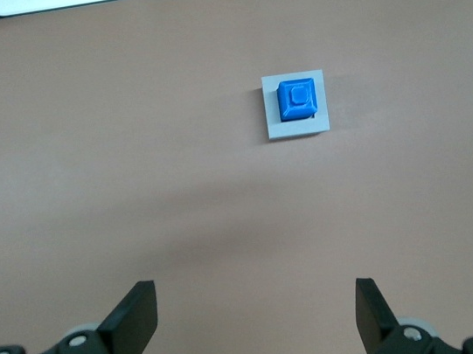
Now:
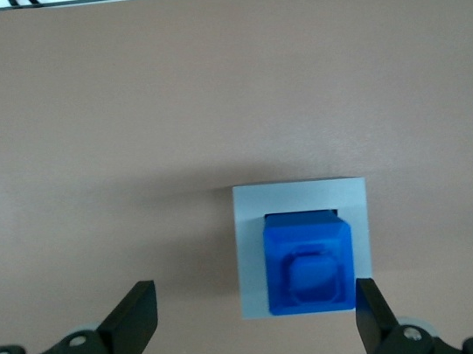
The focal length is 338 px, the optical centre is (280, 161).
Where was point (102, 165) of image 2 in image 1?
[183, 82]
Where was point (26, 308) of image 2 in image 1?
[150, 160]
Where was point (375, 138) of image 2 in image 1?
[330, 59]
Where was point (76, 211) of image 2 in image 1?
[171, 107]
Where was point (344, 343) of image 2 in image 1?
[320, 168]
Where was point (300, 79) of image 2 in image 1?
[288, 29]
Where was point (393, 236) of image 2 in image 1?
[343, 111]
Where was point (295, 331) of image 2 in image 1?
[294, 164]
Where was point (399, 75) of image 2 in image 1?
[341, 24]
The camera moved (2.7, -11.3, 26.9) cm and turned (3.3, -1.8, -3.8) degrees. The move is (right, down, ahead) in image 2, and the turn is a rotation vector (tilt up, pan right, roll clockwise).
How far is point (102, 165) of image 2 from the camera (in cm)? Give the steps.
Match in image 1: (183, 82)
Lens distortion: small
With the camera's turn undone = (183, 82) rotated by (-3.3, 1.8, 3.8) degrees = (200, 97)
Disparity in x = 200 - 102 = 98 px
Pixels from centre = 200 - 280 = -80 px
Depth = (focal length · move right - pixels from centre · move ahead) / disparity = (338 · 2.7 - (-80) · 26.9) / 98 = (912.6 - (-2152)) / 98 = 3064.6 / 98 = 31.3 cm
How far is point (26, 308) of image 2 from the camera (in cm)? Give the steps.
Match in image 1: (150, 160)
Lens distortion: small
With the camera's turn undone = (150, 160) rotated by (-3.3, 1.8, 3.8) degrees = (162, 171)
Disparity in y = 171 - 308 = -137 px
Pixels from centre = 171 - 161 = 10 px
Depth = (focal length · move down - pixels from centre · move ahead) / disparity = (338 · (-11.3) - 10 · 26.9) / (-137) = (-3819.4 - 269) / (-137) = -4088.4 / (-137) = 29.8 cm
